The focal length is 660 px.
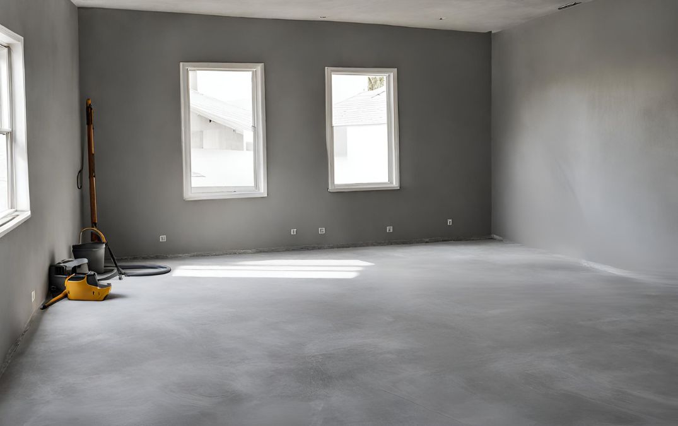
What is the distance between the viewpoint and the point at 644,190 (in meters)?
6.57

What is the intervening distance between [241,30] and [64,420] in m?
5.86

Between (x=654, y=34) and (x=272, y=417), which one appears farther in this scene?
(x=654, y=34)

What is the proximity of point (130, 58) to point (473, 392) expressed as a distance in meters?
5.91

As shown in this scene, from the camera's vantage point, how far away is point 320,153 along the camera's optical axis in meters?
8.54

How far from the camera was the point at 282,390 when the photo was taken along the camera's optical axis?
3.55m

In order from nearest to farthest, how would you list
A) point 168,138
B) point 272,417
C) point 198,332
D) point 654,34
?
point 272,417 < point 198,332 < point 654,34 < point 168,138

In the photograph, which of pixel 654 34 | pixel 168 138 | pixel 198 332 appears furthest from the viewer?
pixel 168 138

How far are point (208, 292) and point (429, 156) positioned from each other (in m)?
4.17

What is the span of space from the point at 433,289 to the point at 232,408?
10.1 feet

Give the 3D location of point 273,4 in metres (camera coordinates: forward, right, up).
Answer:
(7.34, -0.73, 2.32)

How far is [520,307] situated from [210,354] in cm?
256

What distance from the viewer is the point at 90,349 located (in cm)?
429

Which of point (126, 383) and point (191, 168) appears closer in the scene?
point (126, 383)

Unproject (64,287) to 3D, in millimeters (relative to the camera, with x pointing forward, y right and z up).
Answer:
(5781, -2413, -655)

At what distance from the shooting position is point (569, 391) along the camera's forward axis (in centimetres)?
349

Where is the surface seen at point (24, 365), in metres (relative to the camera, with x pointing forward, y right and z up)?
(3.97, -1.90, -0.92)

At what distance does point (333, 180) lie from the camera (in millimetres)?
8609

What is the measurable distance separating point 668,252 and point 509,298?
6.10ft

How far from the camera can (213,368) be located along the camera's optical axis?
3918 mm

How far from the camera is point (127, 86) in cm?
768

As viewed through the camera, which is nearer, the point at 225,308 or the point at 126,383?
the point at 126,383

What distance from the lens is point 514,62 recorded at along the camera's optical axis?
8.67 m
